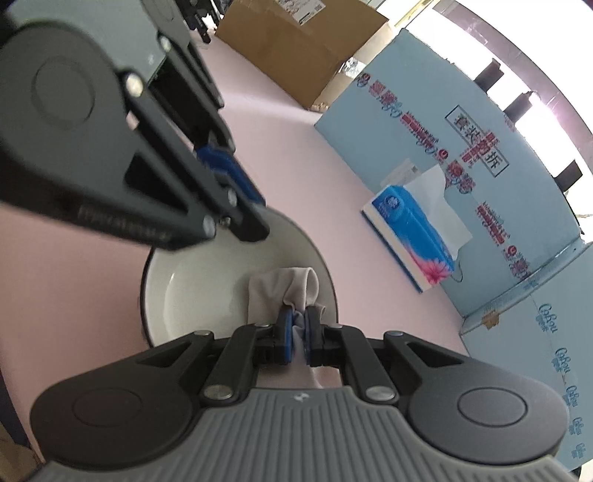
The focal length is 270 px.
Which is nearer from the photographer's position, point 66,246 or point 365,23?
point 66,246

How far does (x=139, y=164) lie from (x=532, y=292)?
46.7 centimetres

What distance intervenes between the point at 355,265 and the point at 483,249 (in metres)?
0.259

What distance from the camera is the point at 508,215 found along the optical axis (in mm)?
352

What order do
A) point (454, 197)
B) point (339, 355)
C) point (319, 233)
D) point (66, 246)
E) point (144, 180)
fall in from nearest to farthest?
1. point (144, 180)
2. point (339, 355)
3. point (66, 246)
4. point (319, 233)
5. point (454, 197)

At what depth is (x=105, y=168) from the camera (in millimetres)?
48

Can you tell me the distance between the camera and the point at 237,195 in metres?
0.122

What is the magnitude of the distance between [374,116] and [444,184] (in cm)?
17.6

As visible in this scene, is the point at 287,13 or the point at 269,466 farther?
the point at 287,13

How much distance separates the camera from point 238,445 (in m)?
0.038

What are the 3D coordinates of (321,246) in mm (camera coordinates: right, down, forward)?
(24, 1, 291)

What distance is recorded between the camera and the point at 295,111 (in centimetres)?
51.3

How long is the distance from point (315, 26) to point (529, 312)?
26.82 inches

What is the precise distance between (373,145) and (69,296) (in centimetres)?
48.4

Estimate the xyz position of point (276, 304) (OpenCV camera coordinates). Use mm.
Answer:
(-12, 32, 146)

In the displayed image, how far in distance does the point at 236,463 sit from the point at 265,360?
66mm

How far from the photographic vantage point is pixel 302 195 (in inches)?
12.94

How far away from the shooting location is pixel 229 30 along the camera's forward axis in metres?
0.571

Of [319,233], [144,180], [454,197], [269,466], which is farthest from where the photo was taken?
[454,197]

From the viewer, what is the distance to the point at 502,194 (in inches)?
13.84

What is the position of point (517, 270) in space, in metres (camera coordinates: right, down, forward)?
(0.368, 0.043, 0.356)

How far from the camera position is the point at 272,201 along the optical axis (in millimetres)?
288
